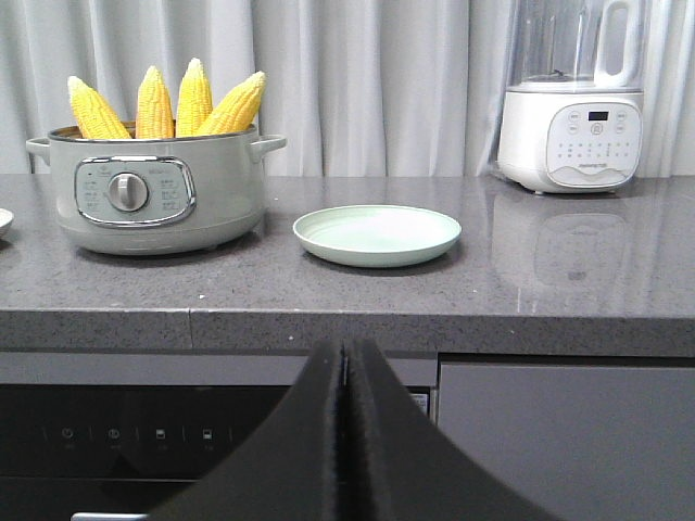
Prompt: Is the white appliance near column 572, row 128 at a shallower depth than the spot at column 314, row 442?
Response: Nope

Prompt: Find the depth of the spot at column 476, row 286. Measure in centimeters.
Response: 53.5 centimeters

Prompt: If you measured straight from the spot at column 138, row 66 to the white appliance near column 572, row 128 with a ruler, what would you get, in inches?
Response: 31.4 inches

